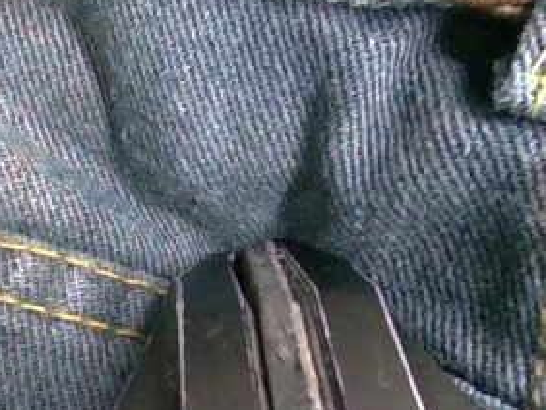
From the viewpoint of this photo, the point at 421,262 is 0.086 m away.
From the viewpoint of this photo, the point at 113,87 is 0.086 m away.
From the viewpoint of this photo, the point at 101,82 is 0.086 m away.
From the viewpoint of this photo, the point at 378,146 is 0.084 m away.
From the viewpoint of this photo, the point at 33,60 is 0.085 m away.
From the viewpoint of this photo, the point at 194,171 is 0.087 m away.
From where the picture was taken, the point at 51,180 is about 0.086 m away.
